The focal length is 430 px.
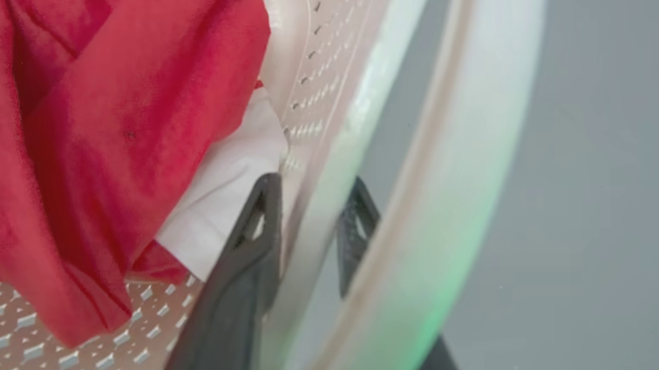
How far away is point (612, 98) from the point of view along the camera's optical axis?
0.30 meters

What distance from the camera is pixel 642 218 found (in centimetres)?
29.5

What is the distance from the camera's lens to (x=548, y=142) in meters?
0.29

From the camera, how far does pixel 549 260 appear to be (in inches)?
11.34

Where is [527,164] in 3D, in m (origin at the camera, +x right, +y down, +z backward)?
(0.129, -0.014, -0.288)

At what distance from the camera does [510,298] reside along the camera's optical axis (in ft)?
0.94

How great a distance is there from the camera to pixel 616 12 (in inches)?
11.68

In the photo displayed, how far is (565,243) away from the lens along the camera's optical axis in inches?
11.39

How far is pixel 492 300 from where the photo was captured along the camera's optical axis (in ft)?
0.93

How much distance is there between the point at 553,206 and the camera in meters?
0.29

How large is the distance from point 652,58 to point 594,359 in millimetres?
206

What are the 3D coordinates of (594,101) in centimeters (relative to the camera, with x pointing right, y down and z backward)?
(17.7, -5.7, -29.4)

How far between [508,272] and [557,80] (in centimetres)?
13.2

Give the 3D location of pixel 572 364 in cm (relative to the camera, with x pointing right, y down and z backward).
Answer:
(15.4, 11.4, -28.5)
